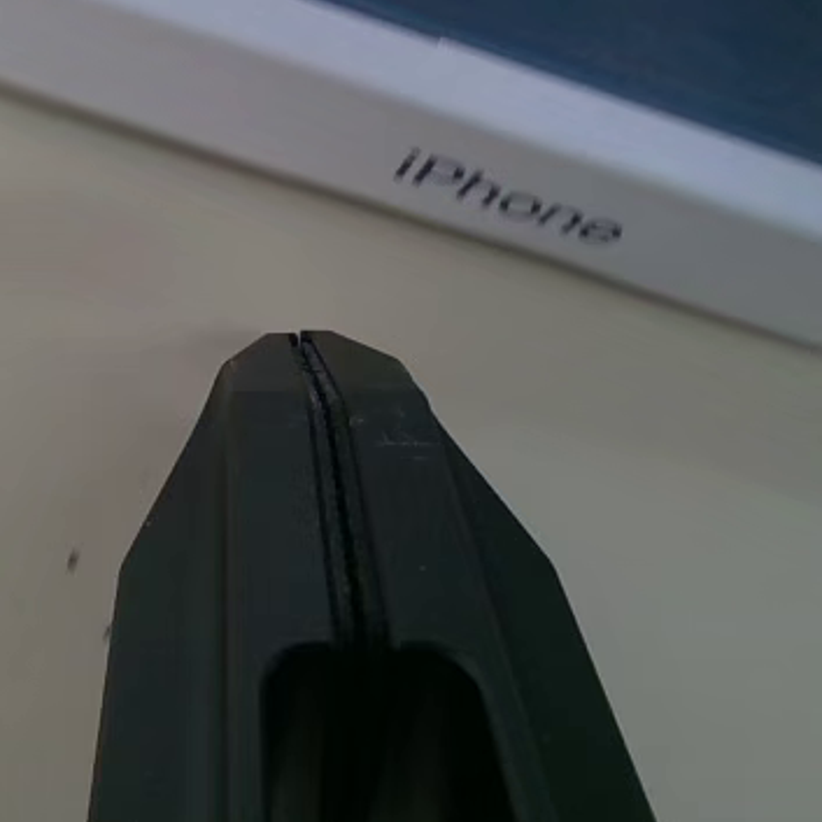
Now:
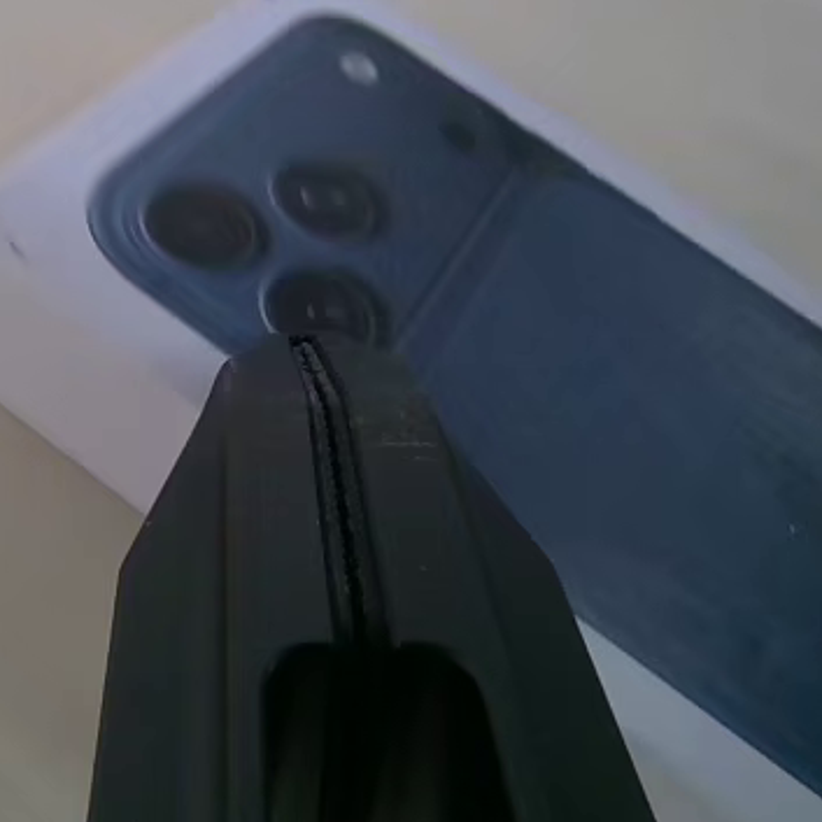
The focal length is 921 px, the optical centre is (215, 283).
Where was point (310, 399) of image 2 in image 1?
on the gripper
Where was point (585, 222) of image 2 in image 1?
out of view
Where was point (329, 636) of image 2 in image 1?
on the gripper
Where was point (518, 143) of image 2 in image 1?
out of view
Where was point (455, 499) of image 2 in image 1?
on the gripper
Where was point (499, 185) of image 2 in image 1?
out of view
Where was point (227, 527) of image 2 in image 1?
on the gripper
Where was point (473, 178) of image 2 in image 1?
out of view
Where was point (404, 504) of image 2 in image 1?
on the gripper
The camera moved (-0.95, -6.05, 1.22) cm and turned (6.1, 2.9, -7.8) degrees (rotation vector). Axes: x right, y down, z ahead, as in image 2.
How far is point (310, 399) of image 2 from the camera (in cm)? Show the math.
Match in image 1: it moves with the camera, so can't triangulate
Estimated depth: about 7.7 cm
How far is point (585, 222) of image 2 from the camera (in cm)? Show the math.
Match in image 1: out of view, so can't triangulate
Estimated depth: about 14.2 cm
